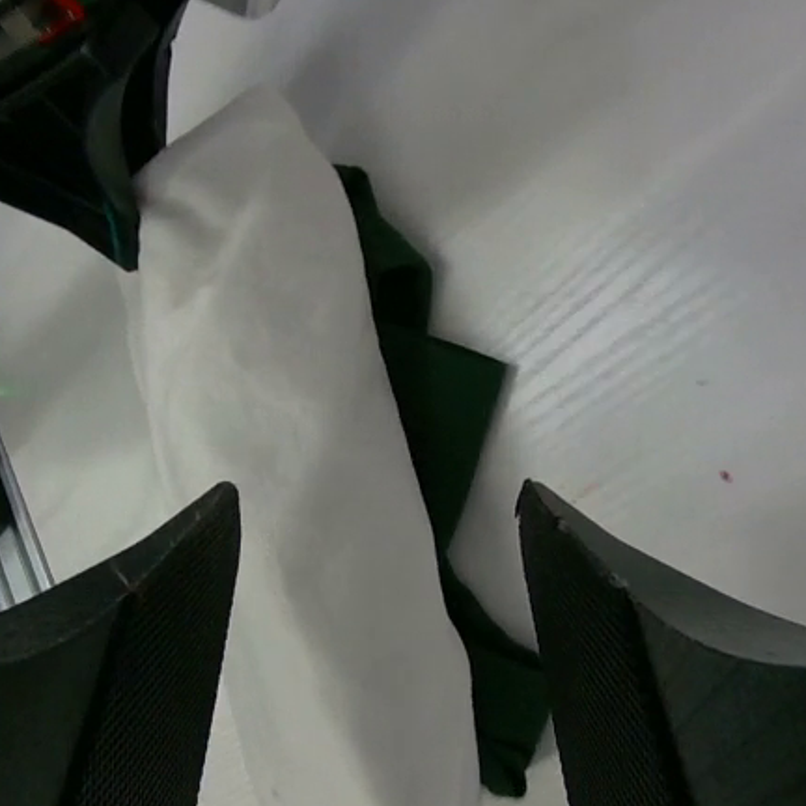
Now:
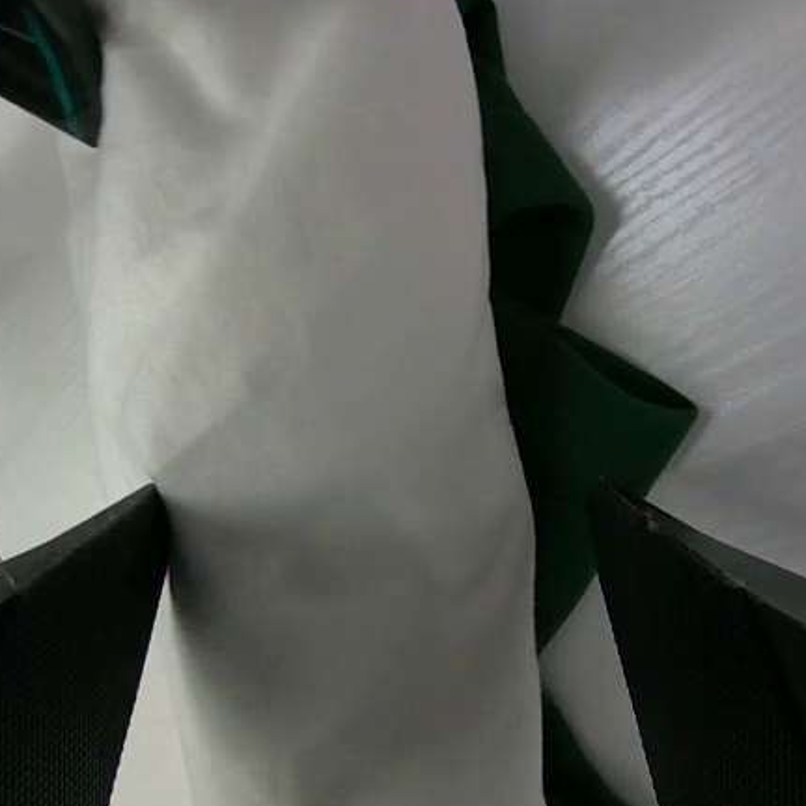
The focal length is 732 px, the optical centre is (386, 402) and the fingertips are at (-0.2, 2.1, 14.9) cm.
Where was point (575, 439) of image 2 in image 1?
[434, 391]
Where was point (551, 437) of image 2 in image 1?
[421, 393]
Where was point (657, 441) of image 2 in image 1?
[486, 382]
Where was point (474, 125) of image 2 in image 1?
[352, 228]
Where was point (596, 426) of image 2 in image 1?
[445, 381]
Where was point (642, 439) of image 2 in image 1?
[477, 382]
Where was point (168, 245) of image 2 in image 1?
[189, 297]
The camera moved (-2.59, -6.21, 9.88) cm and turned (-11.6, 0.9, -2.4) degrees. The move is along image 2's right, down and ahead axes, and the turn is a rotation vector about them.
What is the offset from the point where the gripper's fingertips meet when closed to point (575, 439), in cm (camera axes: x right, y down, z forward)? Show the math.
Same point in image 1: (434, 391)
Lens distortion: small
With the camera's turn undone = (434, 391) rotated by (11.6, -0.9, 2.4) degrees = (427, 242)
Parallax in y = 242 − 439 = -197 px
Pixels from centre = 242 − 402 = -160 px
Depth = (focal length × move down − pixels from centre × move ahead) / parallax = (732 × (-6.21) − (-160) × 9.88) / (-197) = (-4545.72 − (-1580.8)) / (-197) = -2964.92 / (-197) = 15.1 cm
Right of the camera = (x − centre x) × depth / focal length = (575 − 386) × 15.1 / 732 = 3.9 cm
Down from the camera = (y − centre y) × depth / focal length = (439 − 402) × 15.1 / 732 = 0.8 cm
From the fingertips = (right, down, depth) − fingertips = (3.9, 0.8, 15.1) − (-0.2, 2.1, 14.9) = (4.1, -1.3, 0.2) cm
Would the fingertips close on that exact spot? maybe
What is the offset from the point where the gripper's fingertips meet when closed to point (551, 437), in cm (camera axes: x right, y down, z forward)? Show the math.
Same point in image 1: (421, 393)
Lens distortion: small
With the camera's turn undone = (421, 393) rotated by (11.6, -0.9, 2.4) degrees = (414, 244)
Parallax in y = 244 − 437 = -193 px
Pixels from centre = 244 − 402 = -158 px
Depth = (focal length × move down − pixels from centre × move ahead) / parallax = (732 × (-6.21) − (-158) × 9.88) / (-193) = (-4545.72 − (-1561.04)) / (-193) = -2984.68 / (-193) = 15.5 cm
Right of the camera = (x − centre x) × depth / focal length = (551 − 386) × 15.5 / 732 = 3.5 cm
Down from the camera = (y − centre y) × depth / focal length = (437 − 402) × 15.5 / 732 = 0.7 cm
From the fingertips = (right, down, depth) − fingertips = (3.5, 0.7, 15.5) − (-0.2, 2.1, 14.9) = (3.7, -1.4, 0.6) cm
Would the fingertips close on that exact spot? maybe
